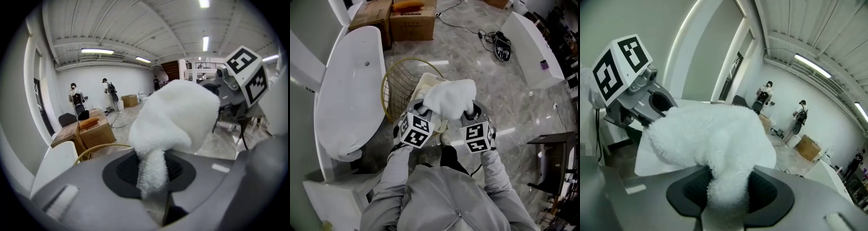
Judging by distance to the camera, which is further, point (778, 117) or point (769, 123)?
point (778, 117)

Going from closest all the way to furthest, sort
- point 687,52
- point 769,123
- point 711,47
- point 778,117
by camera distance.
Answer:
point 687,52 → point 711,47 → point 769,123 → point 778,117

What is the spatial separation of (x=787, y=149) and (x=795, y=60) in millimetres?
3037

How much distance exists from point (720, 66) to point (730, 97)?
3.423 ft

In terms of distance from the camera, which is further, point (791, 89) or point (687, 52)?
point (791, 89)

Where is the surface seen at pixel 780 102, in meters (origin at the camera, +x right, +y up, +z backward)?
(2.175, 0.528, -2.855)

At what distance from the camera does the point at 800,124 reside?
207.0 centimetres

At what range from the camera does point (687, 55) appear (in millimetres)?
882

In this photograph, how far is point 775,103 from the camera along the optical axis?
2.945 meters

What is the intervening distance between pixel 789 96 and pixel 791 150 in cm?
197.6

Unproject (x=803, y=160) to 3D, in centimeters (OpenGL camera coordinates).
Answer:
(252.0, -137.1, -176.3)

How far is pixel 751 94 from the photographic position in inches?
133.98

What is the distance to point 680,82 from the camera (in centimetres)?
101.2

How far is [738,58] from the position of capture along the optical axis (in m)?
2.062

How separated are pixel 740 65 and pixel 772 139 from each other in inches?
95.78

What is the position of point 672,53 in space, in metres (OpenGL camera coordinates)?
(-0.636, 0.761, -0.840)

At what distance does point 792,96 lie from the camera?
8.480 feet

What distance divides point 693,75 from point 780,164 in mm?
2325

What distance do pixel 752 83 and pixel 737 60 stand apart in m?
1.372

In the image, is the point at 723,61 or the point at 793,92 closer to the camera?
the point at 723,61

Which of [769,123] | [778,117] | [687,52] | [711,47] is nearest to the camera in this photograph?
[687,52]

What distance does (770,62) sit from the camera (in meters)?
2.664

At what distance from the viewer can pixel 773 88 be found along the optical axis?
293.6cm
